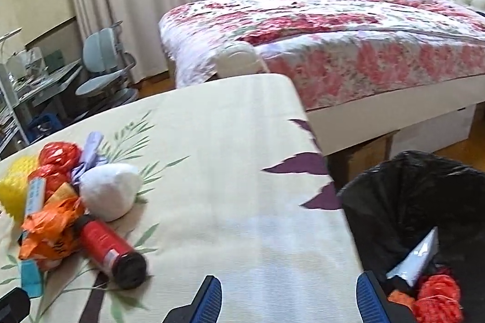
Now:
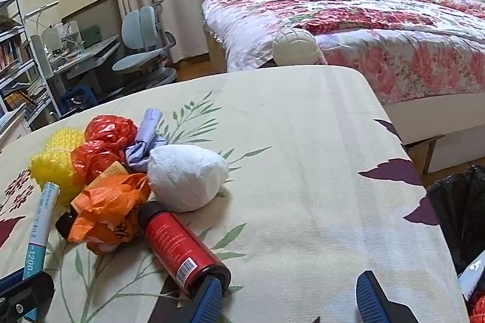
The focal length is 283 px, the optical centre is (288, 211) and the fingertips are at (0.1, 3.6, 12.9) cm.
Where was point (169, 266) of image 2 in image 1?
[100, 264]
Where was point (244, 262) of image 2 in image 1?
[156, 255]
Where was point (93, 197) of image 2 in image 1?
[34, 220]
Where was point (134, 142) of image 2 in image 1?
[79, 163]
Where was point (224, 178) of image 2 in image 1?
[139, 188]
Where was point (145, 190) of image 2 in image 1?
[80, 208]
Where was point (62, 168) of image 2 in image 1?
[21, 190]
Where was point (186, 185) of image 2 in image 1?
[107, 198]
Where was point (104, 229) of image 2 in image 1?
[45, 247]
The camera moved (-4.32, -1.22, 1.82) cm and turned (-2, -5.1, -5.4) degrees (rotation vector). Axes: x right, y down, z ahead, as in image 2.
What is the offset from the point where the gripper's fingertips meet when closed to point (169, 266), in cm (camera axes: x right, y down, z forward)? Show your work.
In image 1: (100, 264)
Lens distortion: too large to triangulate
Depth ≈ 12.3 cm
Right of the camera ≈ -5.6 cm
Down from the camera ≈ 2.6 cm
From the fingertips = (right, down, depth) − fingertips = (-5.6, 2.6, 12.3) − (0.1, 3.6, 12.9) = (-5.7, -1.0, -0.6) cm
Is that point where the fingertips would close? no
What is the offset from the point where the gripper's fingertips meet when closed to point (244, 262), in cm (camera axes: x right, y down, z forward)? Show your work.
In image 1: (156, 255)
Lens distortion: too large to triangulate
Depth ≈ 14.1 cm
Right of the camera = (x − centre x) × depth / focal length = (244 − 288) × 14.1 / 283 = -2.2 cm
Down from the camera = (y − centre y) × depth / focal length = (262 − 211) × 14.1 / 283 = 2.5 cm
From the fingertips = (right, down, depth) − fingertips = (-2.2, 2.5, 14.1) − (0.1, 3.6, 12.9) = (-2.3, -1.1, 1.2) cm
Is that point where the fingertips would close? maybe
